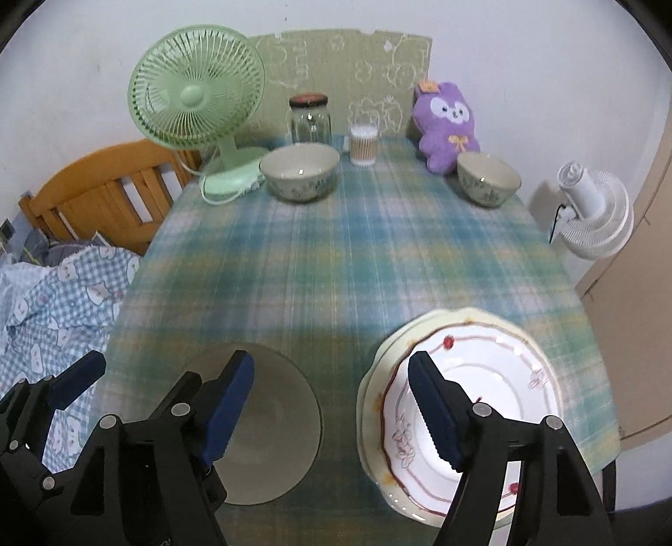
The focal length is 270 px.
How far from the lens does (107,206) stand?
628mm

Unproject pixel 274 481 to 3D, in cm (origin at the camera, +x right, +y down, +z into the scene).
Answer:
(-4.0, 14.0, 13.8)

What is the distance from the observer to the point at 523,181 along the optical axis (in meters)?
0.65

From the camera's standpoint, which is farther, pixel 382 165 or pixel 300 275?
pixel 382 165

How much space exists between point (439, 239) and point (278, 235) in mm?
234

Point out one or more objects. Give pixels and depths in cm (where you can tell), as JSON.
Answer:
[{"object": "white fan", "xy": [595, 209]}, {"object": "cotton-swab cup", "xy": [364, 145], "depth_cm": 47.4}, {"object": "patterned bowl", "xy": [299, 172]}, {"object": "green fan", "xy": [197, 99], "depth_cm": 28.5}, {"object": "purple plush", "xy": [446, 121], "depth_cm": 44.2}, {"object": "glass jar", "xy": [310, 119]}]

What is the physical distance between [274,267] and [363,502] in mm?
292

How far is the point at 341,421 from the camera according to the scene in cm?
22.5

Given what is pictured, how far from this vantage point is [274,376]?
183mm

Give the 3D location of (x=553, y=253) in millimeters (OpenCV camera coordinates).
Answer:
(380, -39, 359)

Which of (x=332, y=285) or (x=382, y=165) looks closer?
(x=332, y=285)

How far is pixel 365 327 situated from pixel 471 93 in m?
0.60

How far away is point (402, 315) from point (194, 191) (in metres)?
0.46

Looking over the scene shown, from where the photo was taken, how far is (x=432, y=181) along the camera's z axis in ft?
1.56

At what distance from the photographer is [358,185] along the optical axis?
46.3cm

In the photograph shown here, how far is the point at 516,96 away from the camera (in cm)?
45.4

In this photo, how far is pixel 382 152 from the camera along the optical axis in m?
0.55

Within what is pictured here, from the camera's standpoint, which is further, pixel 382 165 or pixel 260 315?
pixel 382 165
